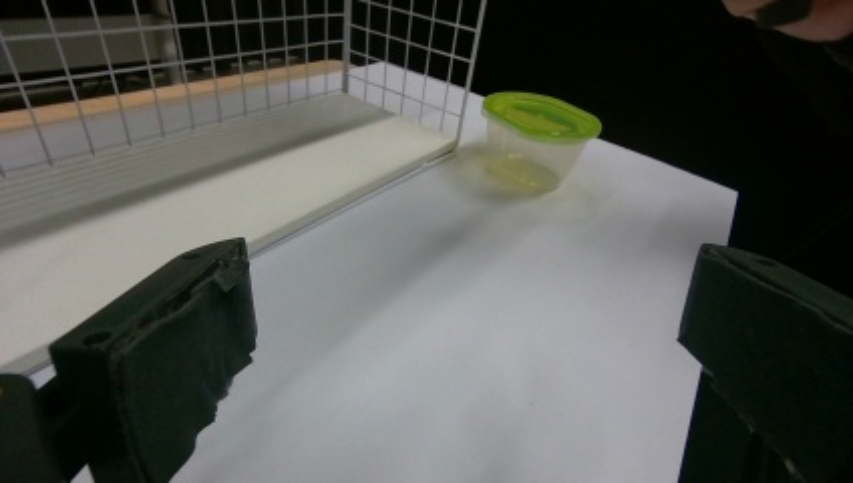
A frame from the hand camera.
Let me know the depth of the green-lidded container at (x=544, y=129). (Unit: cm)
37.5

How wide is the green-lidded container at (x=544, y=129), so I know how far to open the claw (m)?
0.080

